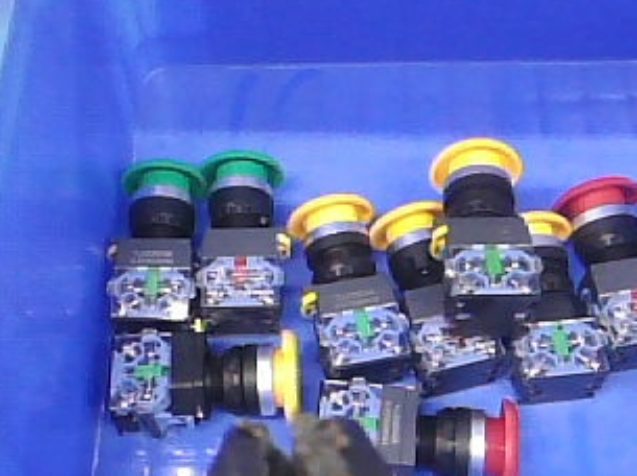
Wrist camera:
range the spot at pixel x=310, y=293 to the spot at pixel x=216, y=328 (mm): 41
range the spot at pixel x=374, y=270 to the spot at pixel x=546, y=113 (mm): 137
range the spot at pixel x=418, y=376 to the spot at pixel x=406, y=447 (mm): 36
closer to viewer the spot at pixel x=546, y=113 vs the spot at pixel x=406, y=447: spot at pixel x=406, y=447
more distant: the spot at pixel x=132, y=134 or the spot at pixel x=374, y=270: spot at pixel x=132, y=134
